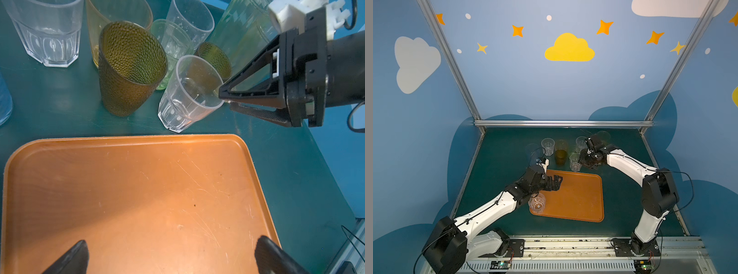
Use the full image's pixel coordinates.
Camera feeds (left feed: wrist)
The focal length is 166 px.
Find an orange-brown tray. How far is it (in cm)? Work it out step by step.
Location: (142, 192)
Edges: (2, 210), (267, 208)
Span in the image = sqrt((267 - 2)^2 + (210 - 208)^2) = 265 px
Actual span: about 38.6 cm
Depth = focal length * actual span / span in the image = 166 * 38.6 / 265 = 24.2 cm
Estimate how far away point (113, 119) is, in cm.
25.0
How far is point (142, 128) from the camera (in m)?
0.267
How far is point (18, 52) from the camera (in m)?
0.222
